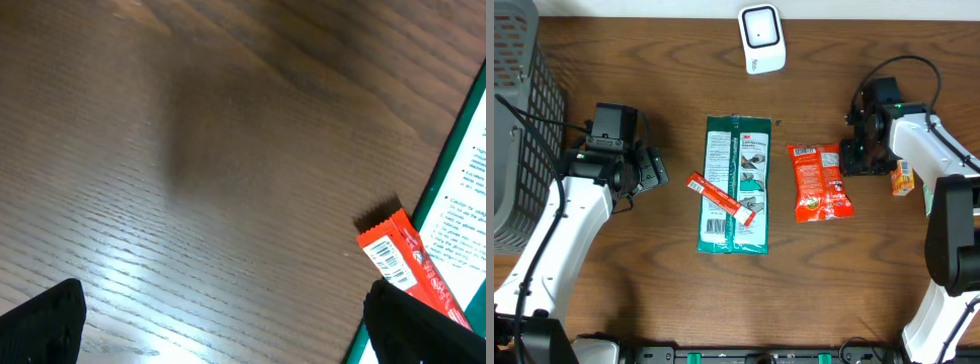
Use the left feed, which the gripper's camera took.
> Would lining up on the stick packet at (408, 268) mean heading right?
Yes.
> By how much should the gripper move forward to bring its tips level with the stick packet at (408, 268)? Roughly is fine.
Approximately 0.08 m.
